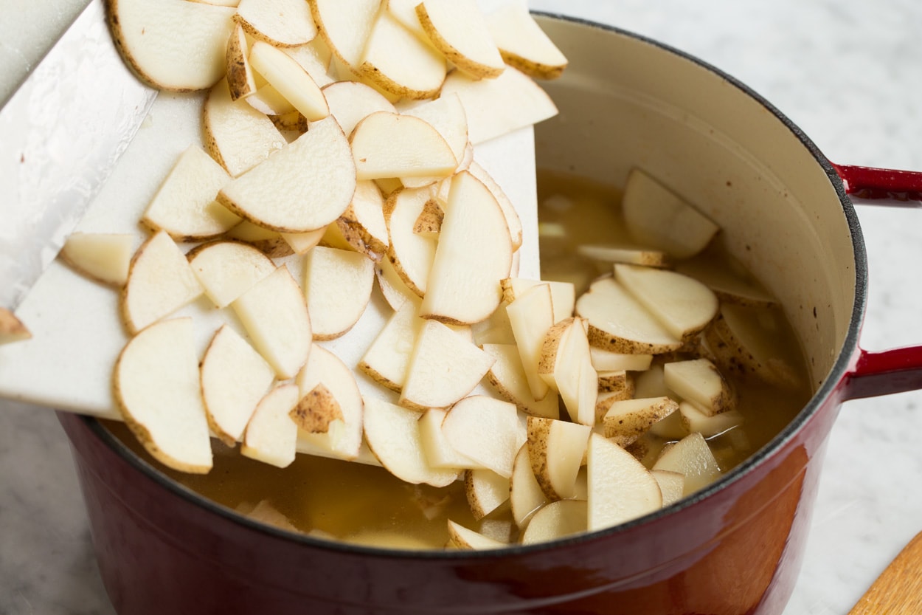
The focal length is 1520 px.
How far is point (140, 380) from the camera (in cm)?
49.9
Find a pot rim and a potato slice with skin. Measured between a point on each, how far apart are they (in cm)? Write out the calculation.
Pot rim: pixel (644, 521), depth ≈ 47.0 cm
Potato slice with skin: pixel (165, 395), depth ≈ 50.1 cm
Difference in the image plane ≈ 15.9 cm
Depth difference = 50.1 - 47.0 = 3.1 cm
Straight-line distance = sqrt(difference in the image plane^2 + depth difference^2) = sqrt(15.9^2 + 3.1^2) = 16.2 cm
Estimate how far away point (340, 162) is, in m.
0.555
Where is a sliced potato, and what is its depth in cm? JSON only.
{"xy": [465, 265], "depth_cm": 58.0}
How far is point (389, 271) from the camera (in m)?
0.578
